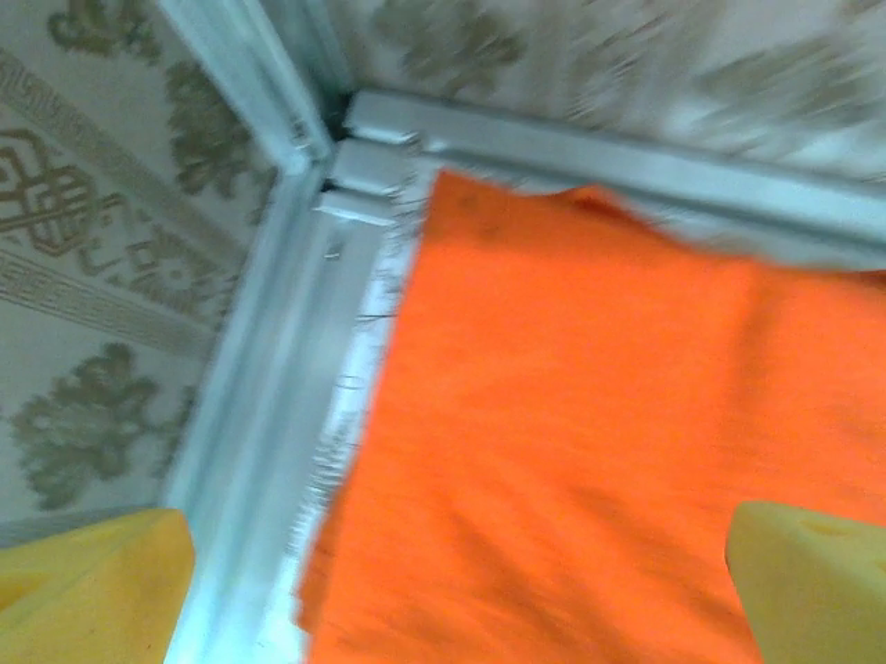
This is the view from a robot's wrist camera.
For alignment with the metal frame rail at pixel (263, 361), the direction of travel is left.
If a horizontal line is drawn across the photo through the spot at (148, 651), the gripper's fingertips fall above it.
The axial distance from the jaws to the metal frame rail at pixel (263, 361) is 16.1 cm.
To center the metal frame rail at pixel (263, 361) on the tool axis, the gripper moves 9.2 cm to the left and 5.6 cm down.
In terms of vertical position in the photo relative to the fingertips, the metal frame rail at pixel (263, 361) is further up.
